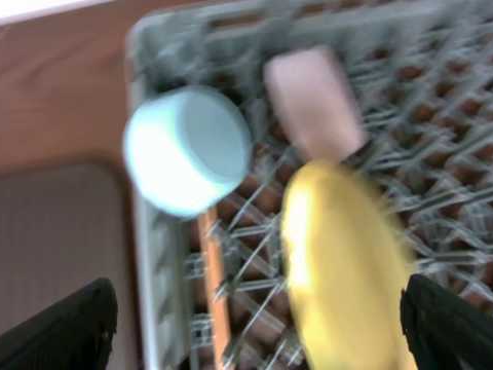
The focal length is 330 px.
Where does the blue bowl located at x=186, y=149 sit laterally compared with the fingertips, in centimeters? left by 5.6 centimeters
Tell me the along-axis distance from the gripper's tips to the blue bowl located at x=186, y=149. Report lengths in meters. ~0.185 meters
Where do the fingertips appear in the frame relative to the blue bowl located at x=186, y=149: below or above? below
